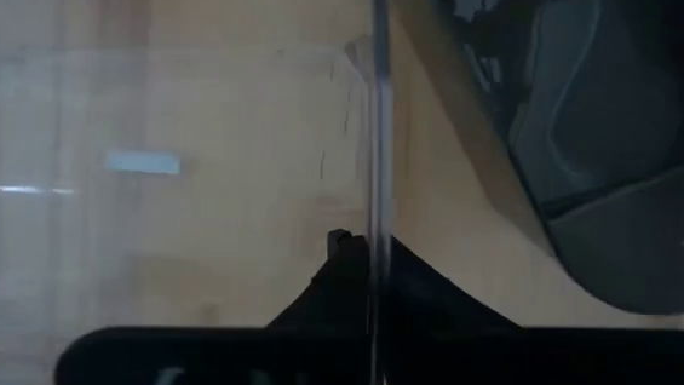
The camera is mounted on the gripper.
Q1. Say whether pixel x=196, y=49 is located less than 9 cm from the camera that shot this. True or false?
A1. False

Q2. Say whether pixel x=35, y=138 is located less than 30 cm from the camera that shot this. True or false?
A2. True

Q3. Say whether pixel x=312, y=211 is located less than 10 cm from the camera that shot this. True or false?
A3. False

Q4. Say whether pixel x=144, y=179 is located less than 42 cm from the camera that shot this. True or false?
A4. True

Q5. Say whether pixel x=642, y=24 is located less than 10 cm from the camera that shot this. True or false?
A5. False

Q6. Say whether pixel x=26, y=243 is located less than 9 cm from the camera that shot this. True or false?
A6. False

